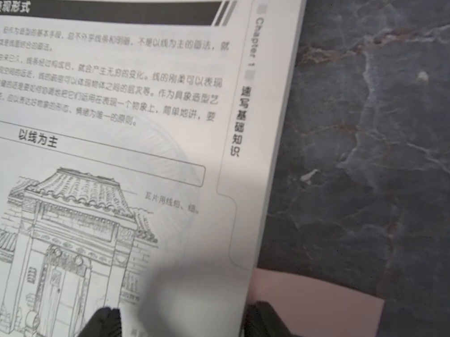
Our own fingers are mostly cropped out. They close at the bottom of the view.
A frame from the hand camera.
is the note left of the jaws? no
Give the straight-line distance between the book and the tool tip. About 9 cm.
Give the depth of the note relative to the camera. About 10 cm from the camera.
